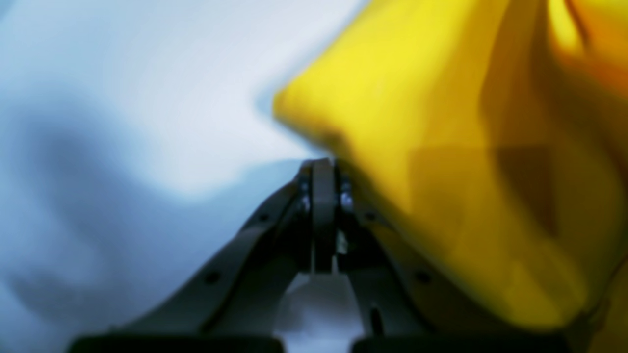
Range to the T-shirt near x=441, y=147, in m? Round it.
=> Around 0.12 m
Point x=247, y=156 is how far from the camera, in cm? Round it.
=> Around 12 cm
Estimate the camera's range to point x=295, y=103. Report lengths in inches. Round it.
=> Around 5 in
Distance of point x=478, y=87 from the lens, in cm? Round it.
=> Around 12 cm
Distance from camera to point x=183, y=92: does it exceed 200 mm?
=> No
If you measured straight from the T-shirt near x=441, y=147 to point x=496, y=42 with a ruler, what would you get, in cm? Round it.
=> Around 5 cm
